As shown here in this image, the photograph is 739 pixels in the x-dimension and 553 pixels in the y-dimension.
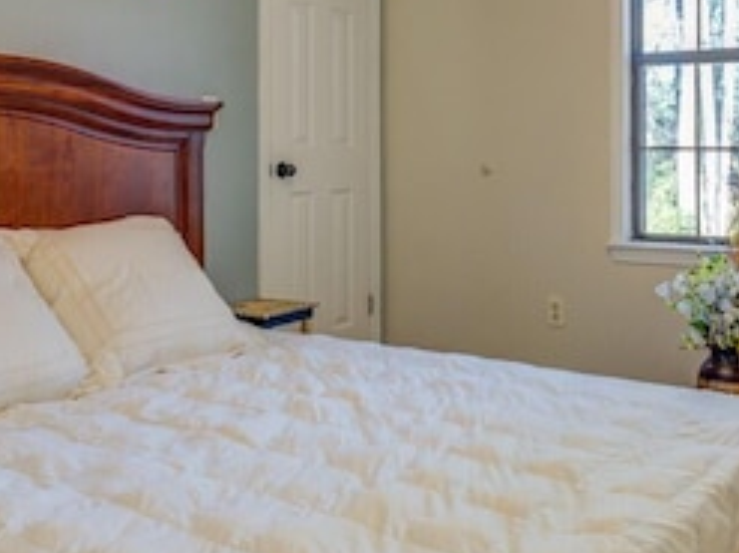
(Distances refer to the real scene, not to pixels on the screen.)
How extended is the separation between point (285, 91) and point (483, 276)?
4.07 feet

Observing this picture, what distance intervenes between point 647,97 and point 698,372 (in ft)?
3.86

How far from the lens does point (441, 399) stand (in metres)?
2.33

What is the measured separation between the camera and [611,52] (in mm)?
3815

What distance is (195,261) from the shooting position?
3.25 metres

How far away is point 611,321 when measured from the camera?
396cm

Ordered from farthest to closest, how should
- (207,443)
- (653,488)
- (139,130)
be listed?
(139,130) → (207,443) → (653,488)

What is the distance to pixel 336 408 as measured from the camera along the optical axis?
2.28m

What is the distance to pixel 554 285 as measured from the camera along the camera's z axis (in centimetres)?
411

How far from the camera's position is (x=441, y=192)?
4.40 m

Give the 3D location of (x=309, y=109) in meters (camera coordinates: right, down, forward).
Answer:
(-0.26, -0.75, 4.14)

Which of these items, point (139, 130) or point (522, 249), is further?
point (522, 249)

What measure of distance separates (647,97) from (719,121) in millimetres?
330

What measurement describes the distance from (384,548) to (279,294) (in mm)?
2585

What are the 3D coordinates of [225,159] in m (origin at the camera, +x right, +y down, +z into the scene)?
(-0.56, -0.48, 3.77)

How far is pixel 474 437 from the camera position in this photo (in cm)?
204

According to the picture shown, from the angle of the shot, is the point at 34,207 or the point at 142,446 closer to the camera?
the point at 142,446

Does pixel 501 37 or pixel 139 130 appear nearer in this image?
pixel 139 130

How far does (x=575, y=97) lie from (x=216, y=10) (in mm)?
1553

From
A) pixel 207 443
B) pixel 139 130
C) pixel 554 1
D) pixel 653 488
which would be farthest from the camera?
pixel 554 1

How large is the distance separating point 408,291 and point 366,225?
382mm

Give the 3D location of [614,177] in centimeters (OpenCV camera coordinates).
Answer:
(106, -43, 388)

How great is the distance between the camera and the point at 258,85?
3861 mm
